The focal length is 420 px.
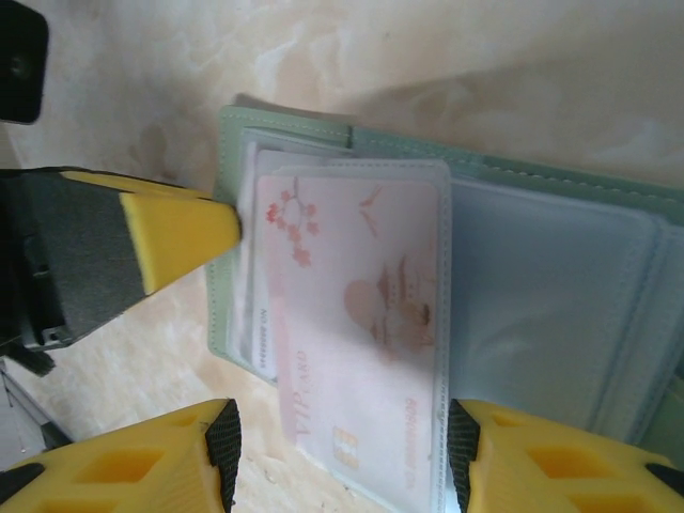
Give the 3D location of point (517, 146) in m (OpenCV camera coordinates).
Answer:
(0.041, -0.027, 0.098)

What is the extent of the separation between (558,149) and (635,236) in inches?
0.97

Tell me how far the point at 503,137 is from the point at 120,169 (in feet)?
0.68

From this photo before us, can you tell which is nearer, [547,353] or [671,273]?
[671,273]

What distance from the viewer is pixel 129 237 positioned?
0.452 feet

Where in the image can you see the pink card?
[353, 321]

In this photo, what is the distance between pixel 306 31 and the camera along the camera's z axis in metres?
0.13

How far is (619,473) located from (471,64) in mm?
88

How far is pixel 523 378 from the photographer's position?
0.11 meters

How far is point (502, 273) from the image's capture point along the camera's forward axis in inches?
4.20

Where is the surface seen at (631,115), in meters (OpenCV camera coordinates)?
(0.058, -0.029, 0.083)

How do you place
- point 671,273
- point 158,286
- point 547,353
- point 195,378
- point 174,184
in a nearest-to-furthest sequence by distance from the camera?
point 671,273 < point 547,353 < point 158,286 < point 174,184 < point 195,378

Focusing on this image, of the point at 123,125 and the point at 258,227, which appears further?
the point at 123,125

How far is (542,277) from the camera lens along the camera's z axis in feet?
0.33

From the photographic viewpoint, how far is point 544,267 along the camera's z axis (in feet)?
0.33

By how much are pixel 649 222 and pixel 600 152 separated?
1.8 centimetres

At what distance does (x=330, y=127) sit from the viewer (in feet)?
0.43

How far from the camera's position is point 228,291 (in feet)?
0.59
